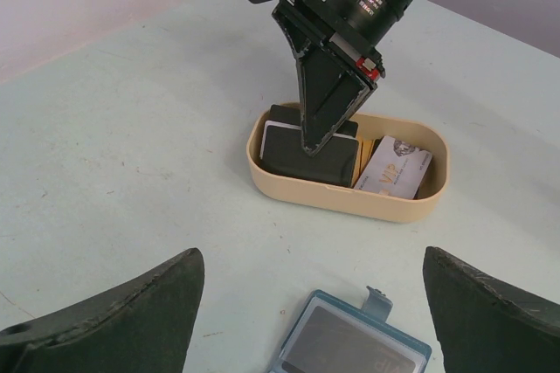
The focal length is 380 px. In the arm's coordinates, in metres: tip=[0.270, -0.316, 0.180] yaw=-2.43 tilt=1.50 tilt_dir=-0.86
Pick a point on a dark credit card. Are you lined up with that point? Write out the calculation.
Dark credit card: at (342, 362)
Where the gripper would land if lowered vertically: (308, 358)
Gap right in the image ~ 0.025 m
Gap up in the image ~ -0.003 m
Image right, in the arm's axes = (cos(yaw), sin(yaw)) = (cos(-2.43), sin(-2.43)) = (-0.757, -0.653)
Image up, in the arm's axes = (-sin(yaw), cos(yaw)) = (0.653, -0.757)
Move = gap right * image right + gap up * image up = 0.025 * (-0.757, -0.653) + (-0.003) * (0.653, -0.757) = (-0.021, -0.014) m
Goal = tip + move = (0.270, -0.316) + (-0.021, -0.014) = (0.249, -0.330) m
Length of the move = sqrt((-0.021)**2 + (-0.014)**2) = 0.025 m
Lined up (within 0.02 m)? 0.025 >= 0.02, so no
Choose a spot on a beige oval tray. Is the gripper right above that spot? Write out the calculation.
Beige oval tray: at (291, 189)
Where the gripper would land if lowered vertically: (308, 358)
Gap right in the image ~ -0.017 m
Gap up in the image ~ 0.143 m
Image right, in the arm's axes = (cos(yaw), sin(yaw)) = (cos(-2.43), sin(-2.43)) = (-0.757, -0.653)
Image up, in the arm's axes = (-sin(yaw), cos(yaw)) = (0.653, -0.757)
Move = gap right * image right + gap up * image up = -0.017 * (-0.757, -0.653) + 0.143 * (0.653, -0.757) = (0.106, -0.097) m
Goal = tip + move = (0.270, -0.316) + (0.106, -0.097) = (0.376, -0.413) m
Length of the move = sqrt(0.106**2 + (-0.097)**2) = 0.144 m
Lined up (within 0.02 m)? 0.144 >= 0.02, so no
